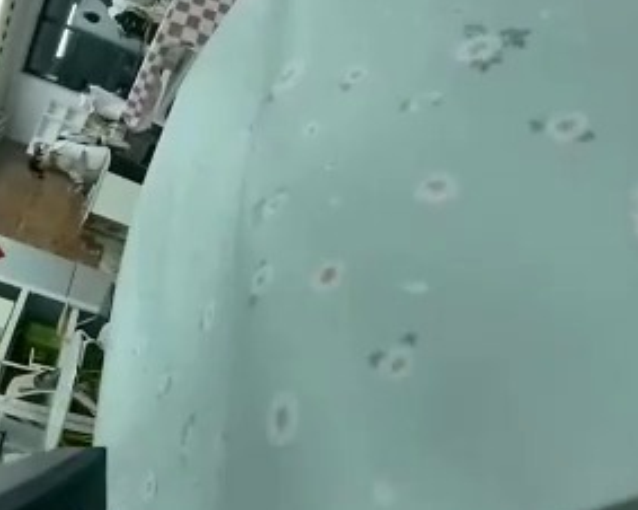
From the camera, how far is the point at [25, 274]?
191 cm
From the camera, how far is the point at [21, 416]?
124 cm
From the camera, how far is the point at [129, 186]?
295 cm
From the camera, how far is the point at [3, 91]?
341 cm
